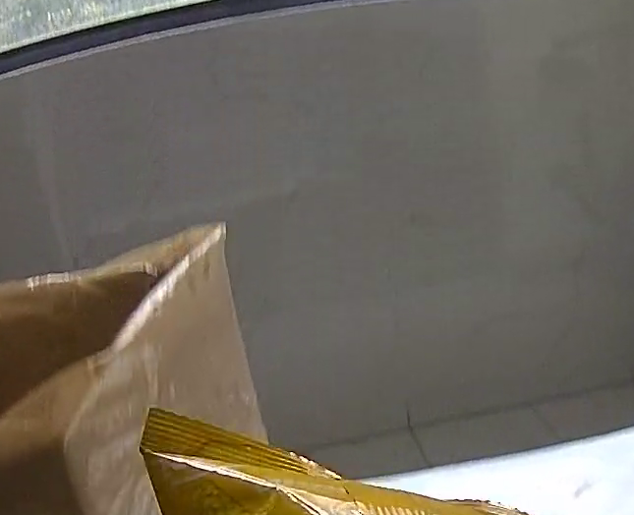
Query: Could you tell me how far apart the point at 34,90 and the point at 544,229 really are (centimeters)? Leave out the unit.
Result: 115.6
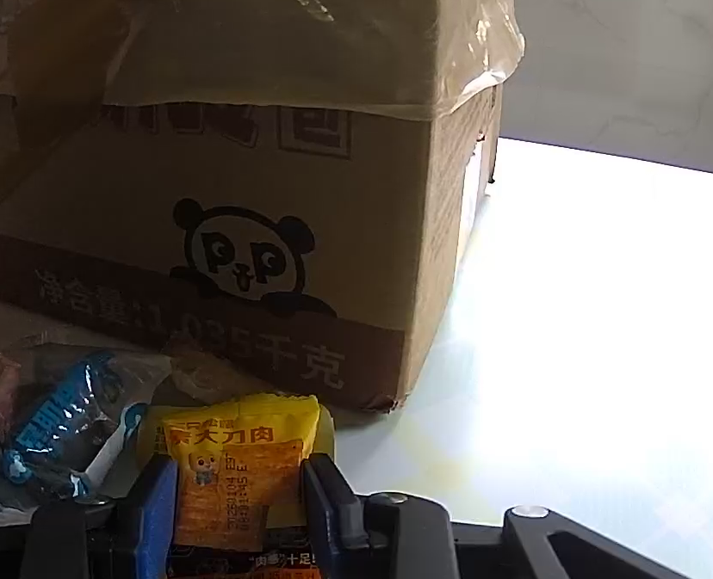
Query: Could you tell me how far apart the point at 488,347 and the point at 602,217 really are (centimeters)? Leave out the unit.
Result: 15.1
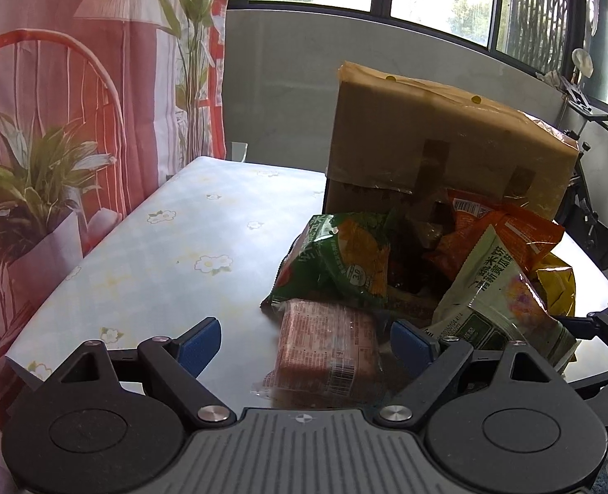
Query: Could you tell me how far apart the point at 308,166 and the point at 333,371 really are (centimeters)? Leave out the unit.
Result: 154.6
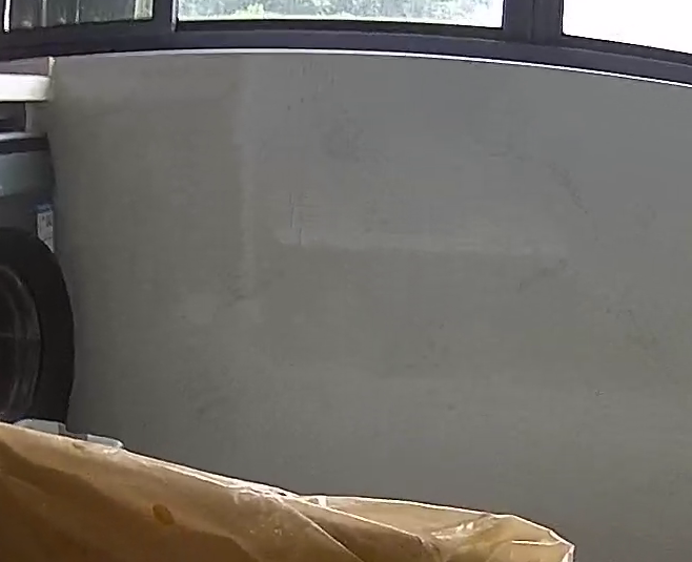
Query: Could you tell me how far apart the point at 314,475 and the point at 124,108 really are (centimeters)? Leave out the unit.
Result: 81.1
